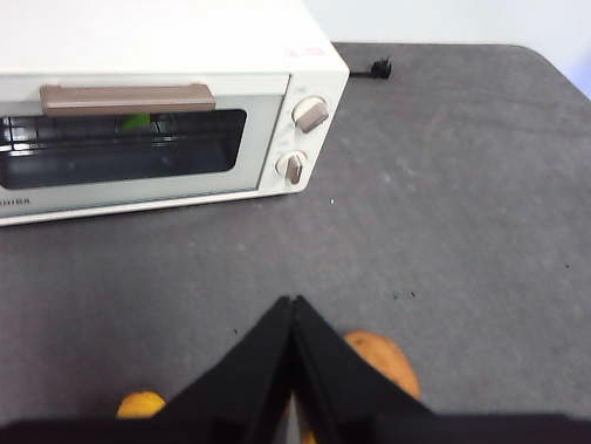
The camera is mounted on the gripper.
Along the viewing direction, how far away is pixel (282, 88)?
(A) 35.9 inches (B) 65.5 inches (C) 19.7 inches
(C)
I'd like the distance from the camera to pixel (431, 284).
(A) 24.9 inches (B) 14.9 inches (C) 41.4 inches
(A)
Which object has the greater depth, pixel (431, 120) or pixel (455, 25)?
(A) pixel (455, 25) (B) pixel (431, 120)
(A)
I want the depth gap: how far behind pixel (242, 263) is pixel (557, 275)?
(A) 2.1 inches (B) 4.5 inches
(B)
Range to pixel (537, 401)?
(A) 40.3 inches (B) 22.2 inches
(B)
distance from pixel (431, 284) to pixel (557, 275)?
(A) 10.6 inches (B) 7.5 inches
(B)
